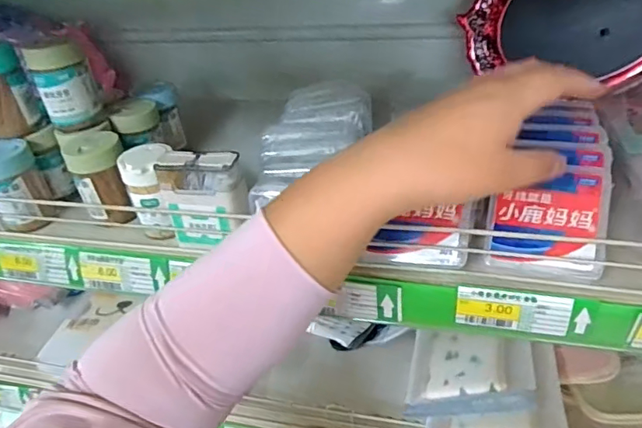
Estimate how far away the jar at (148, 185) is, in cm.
46.8
